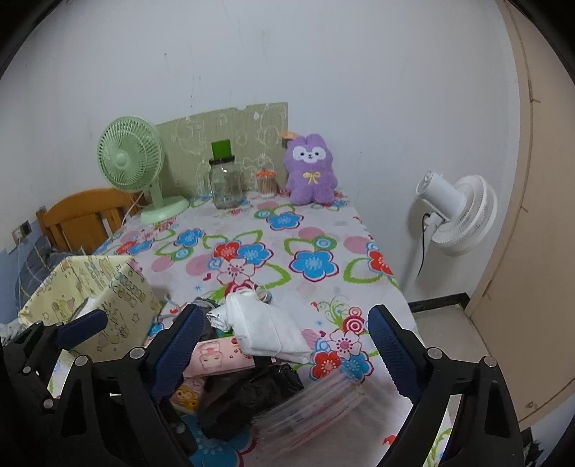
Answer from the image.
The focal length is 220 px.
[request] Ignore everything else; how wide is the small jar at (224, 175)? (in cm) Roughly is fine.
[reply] about 8 cm
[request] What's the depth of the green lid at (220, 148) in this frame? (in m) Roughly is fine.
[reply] about 0.52 m
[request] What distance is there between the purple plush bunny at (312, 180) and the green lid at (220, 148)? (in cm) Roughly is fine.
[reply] about 26 cm
